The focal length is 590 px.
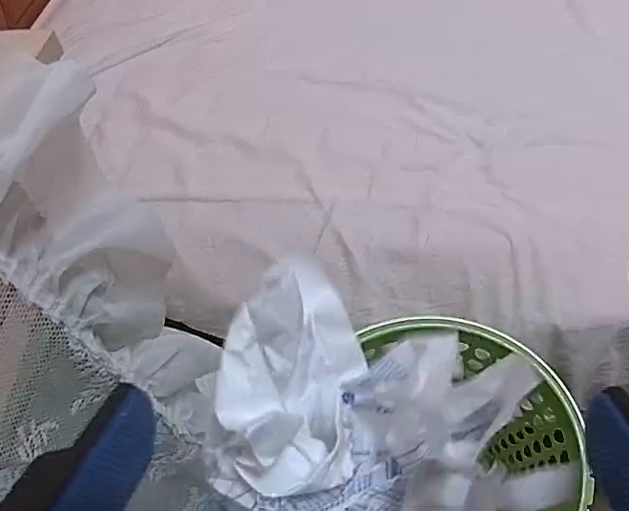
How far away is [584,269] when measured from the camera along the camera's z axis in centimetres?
52.4

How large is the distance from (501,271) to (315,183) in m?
0.203

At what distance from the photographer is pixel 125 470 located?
10.6 centimetres

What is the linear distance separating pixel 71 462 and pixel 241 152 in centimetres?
54.3

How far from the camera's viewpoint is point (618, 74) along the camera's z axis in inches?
25.50

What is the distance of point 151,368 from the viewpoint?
0.341 meters

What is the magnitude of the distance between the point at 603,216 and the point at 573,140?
102 millimetres

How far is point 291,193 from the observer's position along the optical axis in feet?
1.924

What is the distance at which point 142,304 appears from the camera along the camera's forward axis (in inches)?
13.33

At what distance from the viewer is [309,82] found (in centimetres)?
65.6

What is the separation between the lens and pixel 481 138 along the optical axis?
1.991 feet

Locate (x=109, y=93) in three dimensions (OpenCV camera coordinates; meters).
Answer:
(-0.251, -0.194, 0.665)

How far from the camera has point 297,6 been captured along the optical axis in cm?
72.4

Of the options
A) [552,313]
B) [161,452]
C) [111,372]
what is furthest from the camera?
[552,313]

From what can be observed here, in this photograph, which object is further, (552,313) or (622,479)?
(552,313)

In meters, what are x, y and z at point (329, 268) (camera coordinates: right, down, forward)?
(0.014, 0.013, 0.556)

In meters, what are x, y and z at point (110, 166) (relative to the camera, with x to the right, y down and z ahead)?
(-0.225, -0.096, 0.615)

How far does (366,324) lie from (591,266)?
22.6 cm

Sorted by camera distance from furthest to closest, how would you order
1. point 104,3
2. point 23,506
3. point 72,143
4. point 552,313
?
point 104,3, point 552,313, point 72,143, point 23,506

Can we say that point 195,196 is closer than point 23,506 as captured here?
No

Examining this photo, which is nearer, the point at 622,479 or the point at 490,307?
the point at 622,479

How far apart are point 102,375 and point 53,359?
0.119 feet

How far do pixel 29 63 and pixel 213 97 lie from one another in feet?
1.359
